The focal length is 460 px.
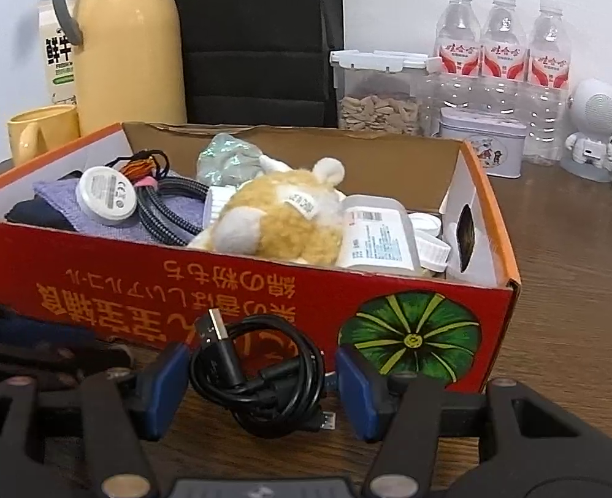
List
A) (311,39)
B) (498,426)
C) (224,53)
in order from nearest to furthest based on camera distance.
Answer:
(498,426), (311,39), (224,53)

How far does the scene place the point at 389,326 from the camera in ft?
0.59

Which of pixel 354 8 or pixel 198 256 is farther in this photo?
pixel 354 8

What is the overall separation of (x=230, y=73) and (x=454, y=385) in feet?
1.65

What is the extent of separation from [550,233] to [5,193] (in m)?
0.45

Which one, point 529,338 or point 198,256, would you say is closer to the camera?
point 198,256

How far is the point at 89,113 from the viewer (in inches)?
18.99

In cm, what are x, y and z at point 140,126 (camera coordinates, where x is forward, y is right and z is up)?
(41.2, -15.9, 12.0)

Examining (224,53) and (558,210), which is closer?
(558,210)

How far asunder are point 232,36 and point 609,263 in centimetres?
50.6

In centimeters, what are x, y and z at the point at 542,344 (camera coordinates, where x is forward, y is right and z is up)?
(23.8, 14.0, -5.5)

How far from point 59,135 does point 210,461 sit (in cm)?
46.6

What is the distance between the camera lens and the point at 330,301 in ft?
0.59

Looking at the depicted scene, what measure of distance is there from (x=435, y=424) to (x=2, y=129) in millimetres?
1128

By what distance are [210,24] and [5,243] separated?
450 mm

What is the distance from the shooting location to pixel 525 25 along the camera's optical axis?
0.52 m

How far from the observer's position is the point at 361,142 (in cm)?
37.4

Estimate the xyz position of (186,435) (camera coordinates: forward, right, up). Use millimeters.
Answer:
(184, -51, -82)

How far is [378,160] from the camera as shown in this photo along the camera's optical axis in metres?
0.38

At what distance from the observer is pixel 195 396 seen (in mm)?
204

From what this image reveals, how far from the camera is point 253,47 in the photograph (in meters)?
0.54

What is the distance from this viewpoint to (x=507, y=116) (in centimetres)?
51.1

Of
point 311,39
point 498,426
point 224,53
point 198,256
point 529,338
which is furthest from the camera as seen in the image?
point 224,53
